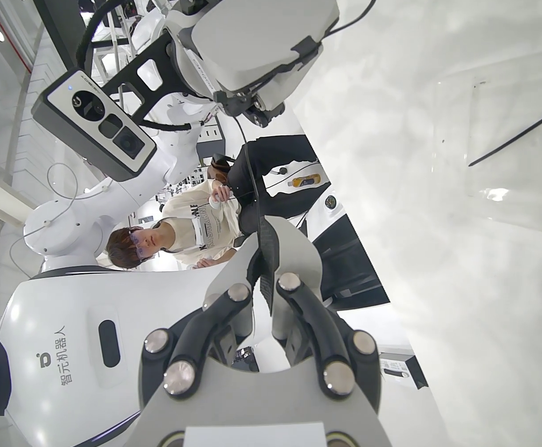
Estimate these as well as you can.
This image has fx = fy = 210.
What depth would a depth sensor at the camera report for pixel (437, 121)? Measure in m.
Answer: 0.179
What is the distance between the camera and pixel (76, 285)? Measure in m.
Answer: 0.323
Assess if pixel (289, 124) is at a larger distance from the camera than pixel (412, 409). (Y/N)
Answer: Y
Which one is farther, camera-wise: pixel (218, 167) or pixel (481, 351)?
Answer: pixel (218, 167)
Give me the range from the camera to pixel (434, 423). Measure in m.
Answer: 0.946
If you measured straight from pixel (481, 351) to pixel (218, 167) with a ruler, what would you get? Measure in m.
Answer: 1.315
